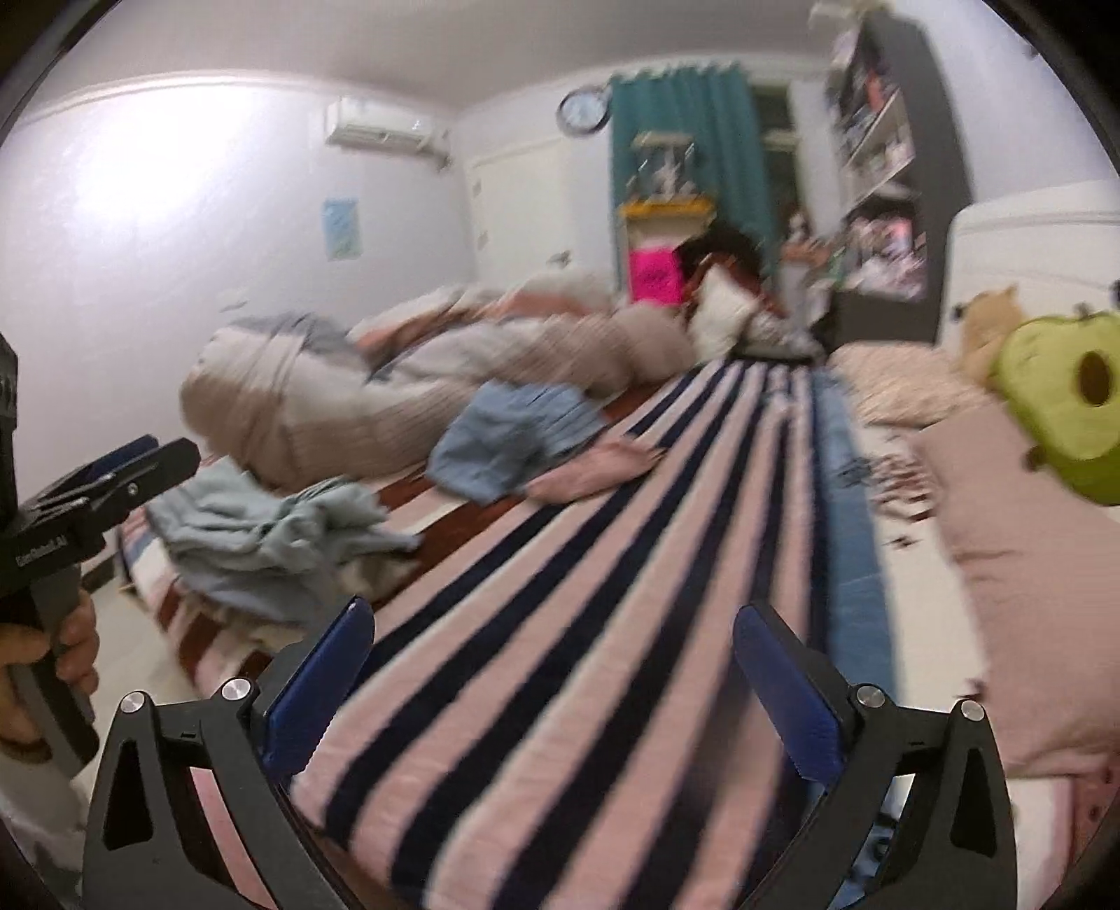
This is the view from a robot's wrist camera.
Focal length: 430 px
Depth comparison between the pink garment located at (612, 463) and the striped blanket located at (554, 731): which is farther?
Farther: the pink garment
Compared to 1.5 inches, is the pink garment located at (612, 463) wider? Yes or no?
yes
